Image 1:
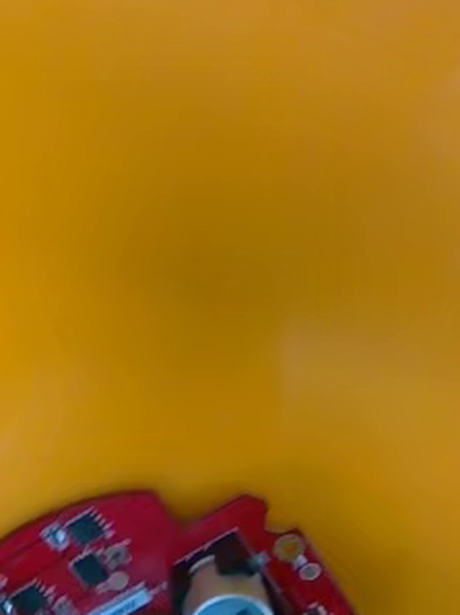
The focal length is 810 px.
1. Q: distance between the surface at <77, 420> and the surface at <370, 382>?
That's roughly 2.1 inches.
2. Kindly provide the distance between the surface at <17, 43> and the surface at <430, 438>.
It comes to 4.0 inches.
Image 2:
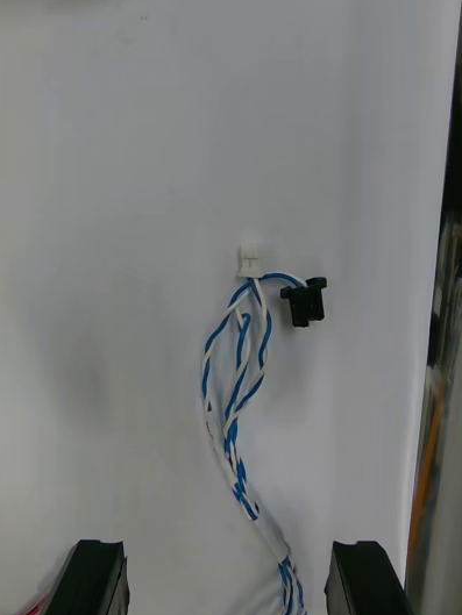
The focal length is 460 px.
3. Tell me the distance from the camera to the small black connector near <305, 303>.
Roughly 4.4 inches.
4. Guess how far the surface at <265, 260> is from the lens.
Estimated at 4.5 inches.
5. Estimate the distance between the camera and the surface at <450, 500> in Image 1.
Somewhere near 6.6 inches.
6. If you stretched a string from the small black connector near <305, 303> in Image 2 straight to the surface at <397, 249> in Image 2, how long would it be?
Best guess: 1.1 inches.
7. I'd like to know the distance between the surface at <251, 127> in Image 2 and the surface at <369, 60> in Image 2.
That's roughly 1.1 inches.
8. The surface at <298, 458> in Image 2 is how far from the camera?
Approximately 5.2 inches.
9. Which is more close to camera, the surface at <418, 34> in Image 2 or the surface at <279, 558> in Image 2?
It's the surface at <418, 34> in Image 2.
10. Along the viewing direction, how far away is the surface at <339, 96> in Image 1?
5.2 inches from the camera.
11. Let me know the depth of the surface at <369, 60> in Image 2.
4.0 inches.
